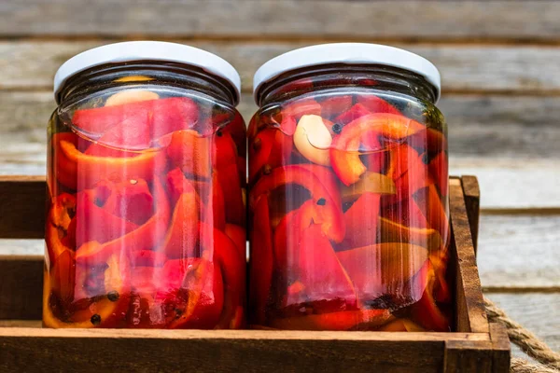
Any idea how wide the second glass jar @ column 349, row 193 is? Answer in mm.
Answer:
87 mm.
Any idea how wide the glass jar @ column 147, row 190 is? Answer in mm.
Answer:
86 mm.
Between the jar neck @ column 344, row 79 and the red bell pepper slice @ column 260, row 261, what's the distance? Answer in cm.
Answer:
9.2 cm.
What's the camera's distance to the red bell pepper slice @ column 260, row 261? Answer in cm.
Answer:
49.8 cm.
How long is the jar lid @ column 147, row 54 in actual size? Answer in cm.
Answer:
7.7 cm.
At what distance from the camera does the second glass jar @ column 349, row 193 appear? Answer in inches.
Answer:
18.9 in.
